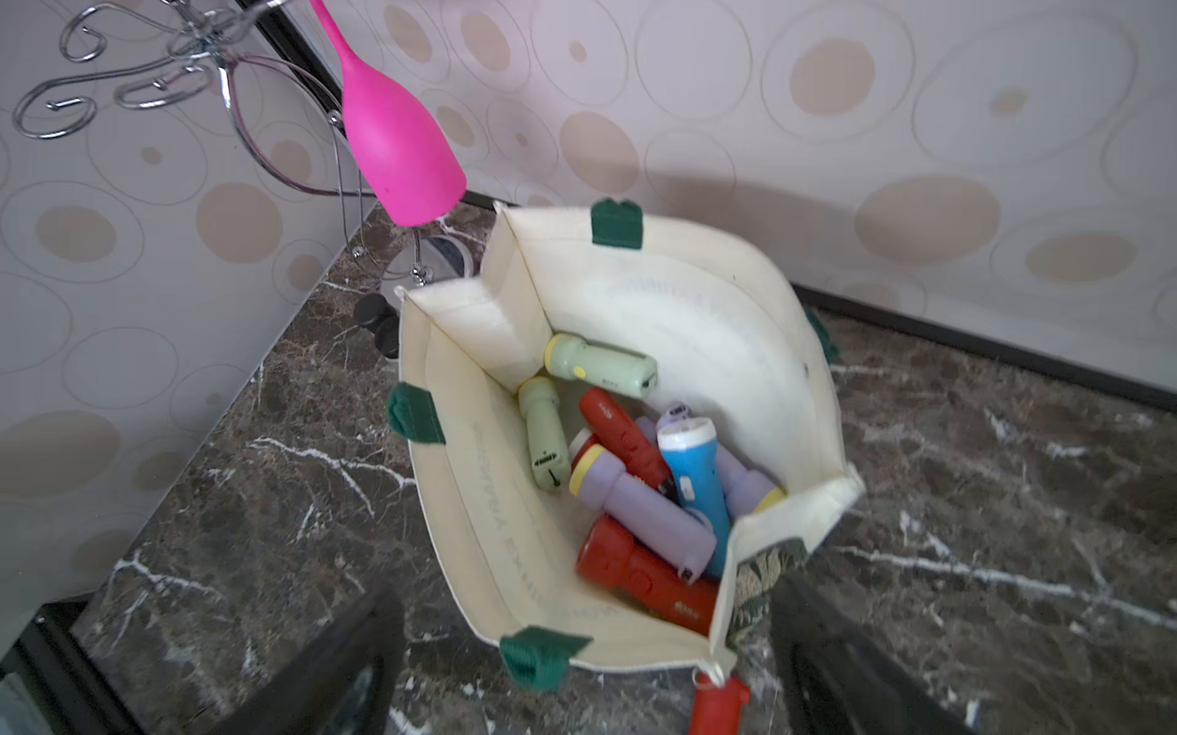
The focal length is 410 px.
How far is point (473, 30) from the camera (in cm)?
42.6
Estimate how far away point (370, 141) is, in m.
0.334
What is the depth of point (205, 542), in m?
0.516
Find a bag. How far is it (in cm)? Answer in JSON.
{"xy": [659, 286], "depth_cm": 32.8}
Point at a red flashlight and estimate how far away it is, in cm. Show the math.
Location: (618, 435)
Edge pixels: (584, 395), (676, 496)
Size in pixels = sqrt((676 - 584)^2 + (496 - 395)^2) = 137 px
Real size: about 12.8 cm
Distance from the camera = focal length * real size / size in pixels = 410 * 12.8 / 137 = 38.3 cm
